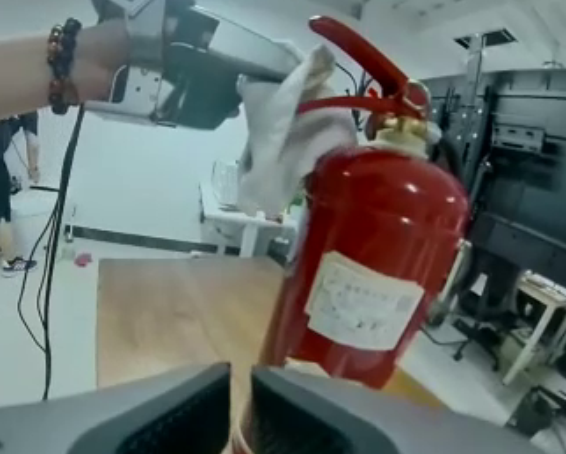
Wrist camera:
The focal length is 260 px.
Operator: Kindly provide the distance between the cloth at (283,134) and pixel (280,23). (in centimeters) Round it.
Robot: approximately 264 centimeters
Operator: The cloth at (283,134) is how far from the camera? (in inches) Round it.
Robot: approximately 7 inches
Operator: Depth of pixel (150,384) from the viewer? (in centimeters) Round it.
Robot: approximately 7 centimeters
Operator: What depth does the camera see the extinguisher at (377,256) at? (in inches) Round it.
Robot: approximately 6 inches
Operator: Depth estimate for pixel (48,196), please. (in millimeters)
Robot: approximately 1719 millimeters
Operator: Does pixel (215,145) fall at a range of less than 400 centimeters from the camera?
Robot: yep
